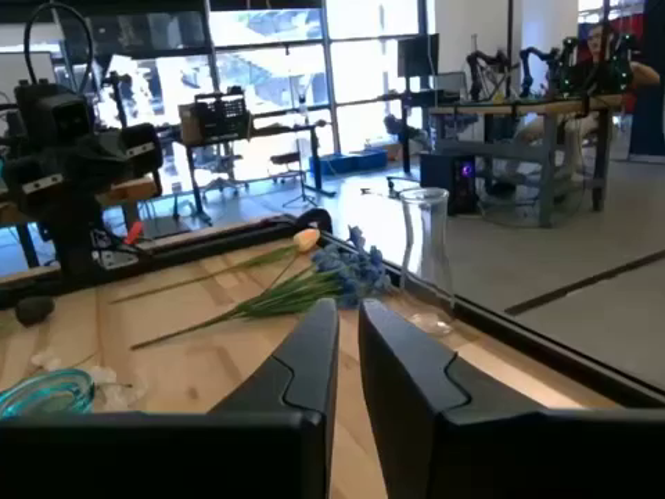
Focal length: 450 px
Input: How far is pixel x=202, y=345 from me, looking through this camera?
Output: Maybe 482 mm.
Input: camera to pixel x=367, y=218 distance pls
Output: Roughly 3853 mm.
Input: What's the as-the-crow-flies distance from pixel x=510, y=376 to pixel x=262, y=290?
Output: Best guess: 335 mm.
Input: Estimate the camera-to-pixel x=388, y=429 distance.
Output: It's roughly 83 mm from the lens.
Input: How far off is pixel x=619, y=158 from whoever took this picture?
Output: I'd say 4924 mm.
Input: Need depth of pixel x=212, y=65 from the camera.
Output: Estimated at 4695 mm.
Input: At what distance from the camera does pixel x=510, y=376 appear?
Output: Roughly 388 mm from the viewpoint.
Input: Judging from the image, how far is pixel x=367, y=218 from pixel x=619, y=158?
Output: The distance is about 3066 mm.
